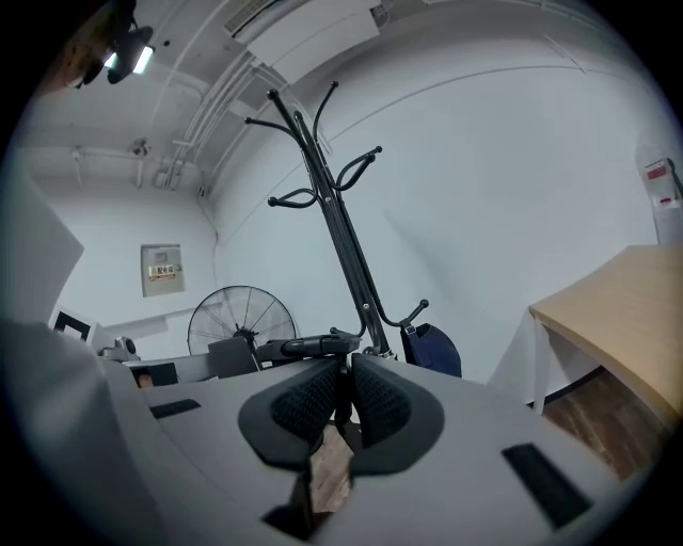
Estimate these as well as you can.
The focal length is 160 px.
### Can you tell how far the rack at (x=348, y=250) is from the camera? A rough figure will do.
That's 14 in.

